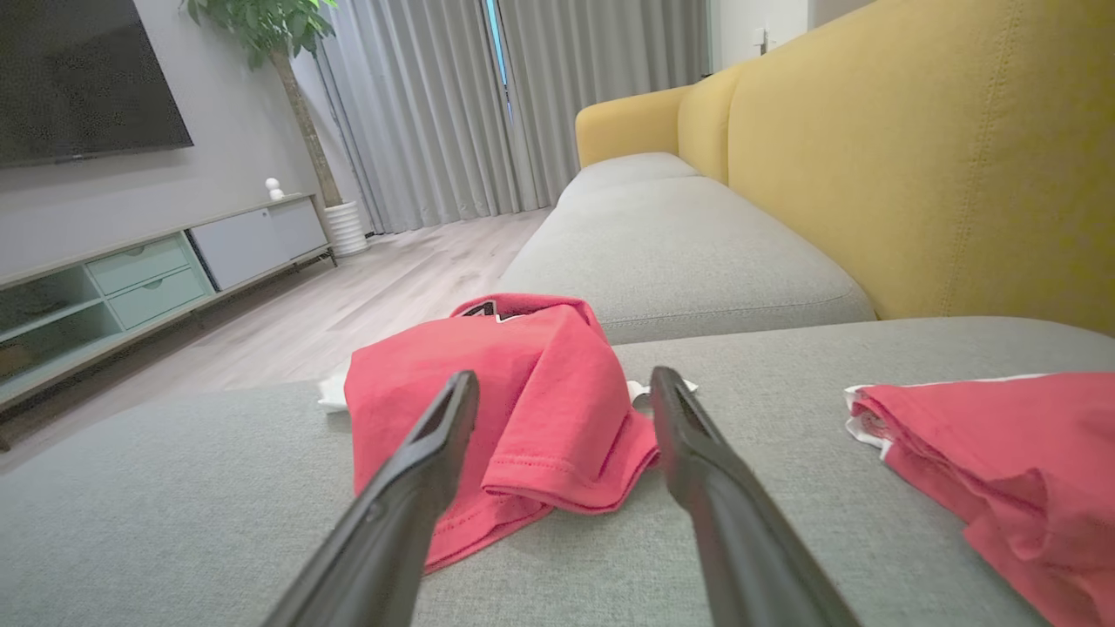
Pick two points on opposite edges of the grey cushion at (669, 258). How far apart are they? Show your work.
Real size ≈ 49.3 cm
Endpoints: (505, 274), (810, 245)
Apparent size = √((810 − 505)² + (274 − 245)²) = 306 px
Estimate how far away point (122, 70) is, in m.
1.892
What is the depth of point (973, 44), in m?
0.380
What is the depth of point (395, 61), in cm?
323.4
